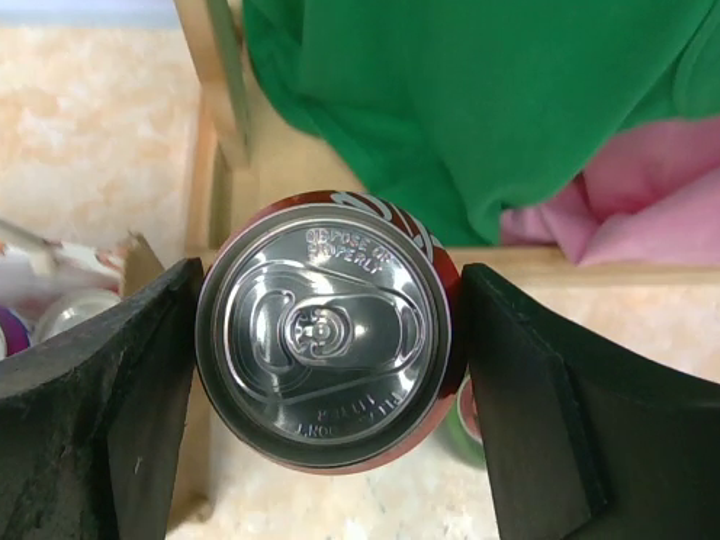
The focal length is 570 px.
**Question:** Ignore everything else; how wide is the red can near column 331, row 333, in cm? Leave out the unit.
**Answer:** 6

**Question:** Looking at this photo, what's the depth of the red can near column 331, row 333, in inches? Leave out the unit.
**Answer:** 5

